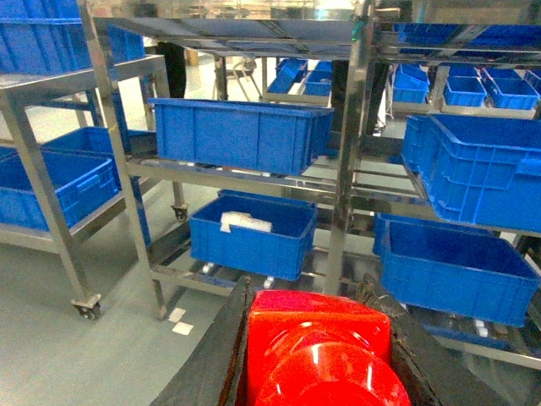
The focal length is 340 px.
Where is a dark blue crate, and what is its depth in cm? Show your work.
Pixel: (265, 137)
Opposite edges: (157, 129), (313, 141)
Apparent span = sqrt((313 - 157)**2 + (141 - 129)**2) = 156 px
Physical span ~ 45.0 cm
Distance from the camera = focal length * physical span / apparent span = 340 * 45.0 / 156 = 98.1 cm
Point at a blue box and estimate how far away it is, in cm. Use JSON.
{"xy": [275, 254], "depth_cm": 114.9}
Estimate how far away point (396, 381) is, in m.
0.064
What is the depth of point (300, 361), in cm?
6.4
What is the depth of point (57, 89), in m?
1.043
